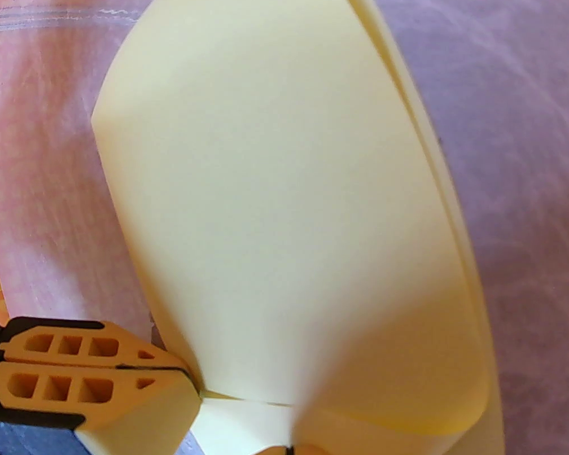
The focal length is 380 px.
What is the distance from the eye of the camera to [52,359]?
9.2 centimetres

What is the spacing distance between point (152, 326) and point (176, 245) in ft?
0.129

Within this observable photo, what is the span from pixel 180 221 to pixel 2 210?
1.105ft

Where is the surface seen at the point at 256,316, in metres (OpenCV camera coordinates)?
(-0.006, 0.020, 0.082)

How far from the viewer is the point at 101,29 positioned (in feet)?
0.356

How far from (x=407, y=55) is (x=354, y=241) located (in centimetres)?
3.2

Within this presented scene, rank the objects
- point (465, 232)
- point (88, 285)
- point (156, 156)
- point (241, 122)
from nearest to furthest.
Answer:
point (465, 232) → point (241, 122) → point (156, 156) → point (88, 285)

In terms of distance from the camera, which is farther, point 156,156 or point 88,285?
point 88,285

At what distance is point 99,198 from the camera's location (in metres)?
0.127

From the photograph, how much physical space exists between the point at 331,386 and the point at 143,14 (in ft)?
0.359

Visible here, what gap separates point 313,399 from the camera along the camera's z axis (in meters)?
0.077

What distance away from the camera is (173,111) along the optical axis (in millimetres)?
87

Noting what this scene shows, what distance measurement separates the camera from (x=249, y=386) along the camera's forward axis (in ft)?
0.296

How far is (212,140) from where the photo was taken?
0.080 meters

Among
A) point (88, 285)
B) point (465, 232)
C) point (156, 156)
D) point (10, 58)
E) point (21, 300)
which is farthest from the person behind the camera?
point (21, 300)

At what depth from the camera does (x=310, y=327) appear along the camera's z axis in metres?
0.073

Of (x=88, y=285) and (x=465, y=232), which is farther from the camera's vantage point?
(x=88, y=285)

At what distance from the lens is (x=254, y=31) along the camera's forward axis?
0.067 m

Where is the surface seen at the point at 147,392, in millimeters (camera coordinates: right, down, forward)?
(-37, 43, 89)

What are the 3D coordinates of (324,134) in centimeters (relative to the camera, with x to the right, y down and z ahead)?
(0.7, -1.6, 6.3)

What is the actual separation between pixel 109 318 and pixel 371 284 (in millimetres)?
124

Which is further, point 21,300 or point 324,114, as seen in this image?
point 21,300

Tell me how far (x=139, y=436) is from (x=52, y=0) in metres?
0.210
